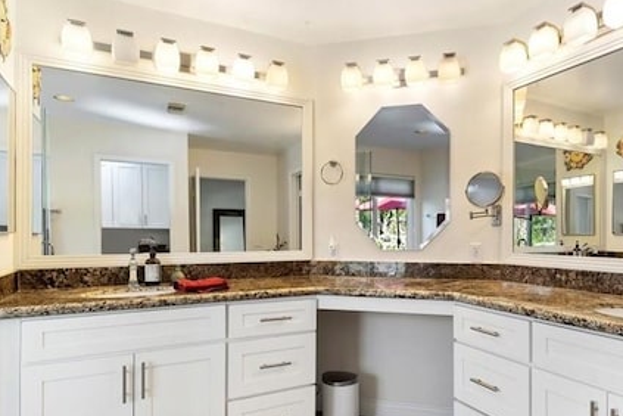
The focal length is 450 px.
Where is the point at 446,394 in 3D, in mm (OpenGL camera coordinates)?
(801, -1101, -2521)

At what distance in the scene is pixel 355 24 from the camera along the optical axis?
2666mm

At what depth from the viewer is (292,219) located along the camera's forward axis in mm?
2822

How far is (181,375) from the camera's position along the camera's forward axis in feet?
6.59

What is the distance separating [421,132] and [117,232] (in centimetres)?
176

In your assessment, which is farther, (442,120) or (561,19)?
(442,120)

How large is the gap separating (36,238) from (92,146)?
20.0 inches

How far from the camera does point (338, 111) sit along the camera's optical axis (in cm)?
286

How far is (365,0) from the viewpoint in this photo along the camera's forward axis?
2404 mm

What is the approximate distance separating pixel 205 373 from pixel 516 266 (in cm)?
167

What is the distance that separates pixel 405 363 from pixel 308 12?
208 centimetres

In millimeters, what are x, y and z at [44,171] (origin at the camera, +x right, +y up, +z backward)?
(-1241, 161, -2372)

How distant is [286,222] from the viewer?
2.81 meters

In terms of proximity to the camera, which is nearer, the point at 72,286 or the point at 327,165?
the point at 72,286

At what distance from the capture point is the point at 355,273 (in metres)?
2.74

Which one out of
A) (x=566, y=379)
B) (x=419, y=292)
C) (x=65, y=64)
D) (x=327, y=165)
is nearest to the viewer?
(x=566, y=379)

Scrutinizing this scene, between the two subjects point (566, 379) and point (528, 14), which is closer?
point (566, 379)

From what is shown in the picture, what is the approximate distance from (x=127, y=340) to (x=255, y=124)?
4.64 ft

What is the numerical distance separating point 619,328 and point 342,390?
153 centimetres

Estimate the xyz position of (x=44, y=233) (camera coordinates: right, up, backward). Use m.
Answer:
(-1.25, -0.13, -2.37)

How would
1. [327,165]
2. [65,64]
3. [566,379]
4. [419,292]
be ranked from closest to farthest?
[566,379] → [419,292] → [65,64] → [327,165]

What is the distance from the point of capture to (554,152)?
7.19 feet

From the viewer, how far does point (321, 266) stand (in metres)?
2.82
